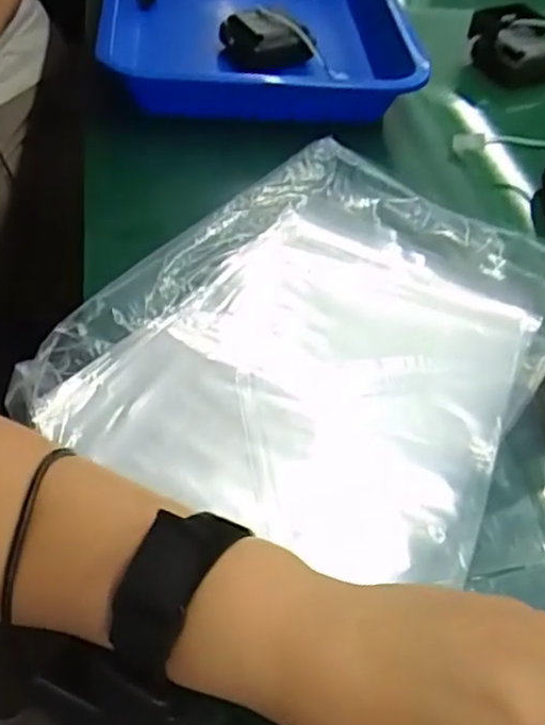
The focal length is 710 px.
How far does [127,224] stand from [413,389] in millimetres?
227

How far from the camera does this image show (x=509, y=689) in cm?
21.9

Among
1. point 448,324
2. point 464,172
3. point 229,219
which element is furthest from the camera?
point 464,172

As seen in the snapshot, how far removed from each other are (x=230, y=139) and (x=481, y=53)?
0.327m

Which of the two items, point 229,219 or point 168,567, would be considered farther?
point 229,219

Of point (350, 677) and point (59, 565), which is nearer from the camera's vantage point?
point (350, 677)

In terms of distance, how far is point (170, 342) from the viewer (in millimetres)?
411

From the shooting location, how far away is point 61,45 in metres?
0.989

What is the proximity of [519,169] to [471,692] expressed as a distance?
1.629ft

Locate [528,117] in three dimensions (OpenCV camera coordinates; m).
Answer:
(0.261, -0.250, 0.754)

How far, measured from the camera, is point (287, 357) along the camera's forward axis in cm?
41.2

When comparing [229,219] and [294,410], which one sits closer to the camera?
[294,410]

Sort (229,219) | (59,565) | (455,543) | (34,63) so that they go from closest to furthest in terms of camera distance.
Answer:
(59,565)
(455,543)
(229,219)
(34,63)

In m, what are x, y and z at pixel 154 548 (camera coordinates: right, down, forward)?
(-0.041, 0.065, 0.247)

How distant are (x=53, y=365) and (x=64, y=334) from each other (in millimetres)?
26

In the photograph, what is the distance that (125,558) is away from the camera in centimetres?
25.0

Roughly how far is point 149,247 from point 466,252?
217 mm

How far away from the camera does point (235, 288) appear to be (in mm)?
452

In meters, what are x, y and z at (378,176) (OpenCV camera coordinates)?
(0.079, -0.139, 0.548)

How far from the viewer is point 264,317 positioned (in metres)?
0.431

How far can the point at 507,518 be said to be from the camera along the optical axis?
361 mm

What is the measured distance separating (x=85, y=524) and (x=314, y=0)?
28.96 inches

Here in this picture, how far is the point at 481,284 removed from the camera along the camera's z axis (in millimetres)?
480
